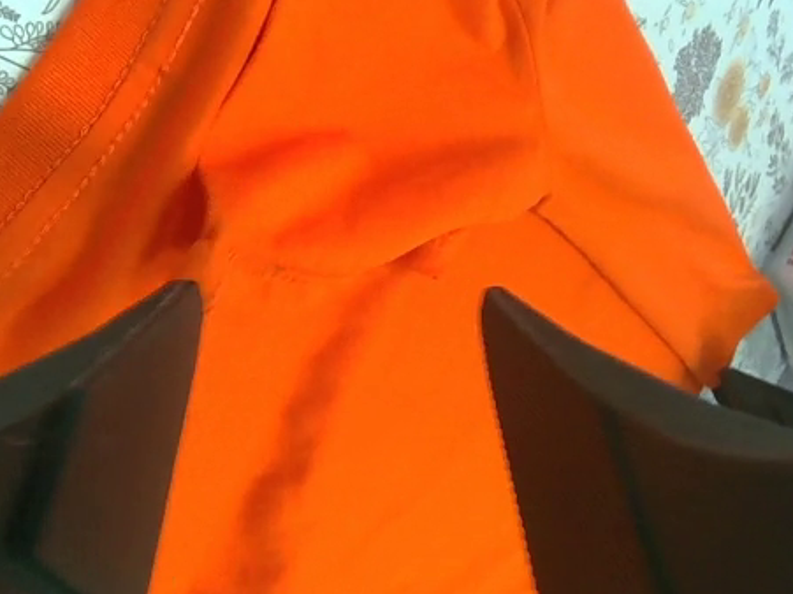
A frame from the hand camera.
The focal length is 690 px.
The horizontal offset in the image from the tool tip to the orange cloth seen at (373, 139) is 1.2 cm right.
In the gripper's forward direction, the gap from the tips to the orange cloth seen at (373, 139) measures 8.5 cm.
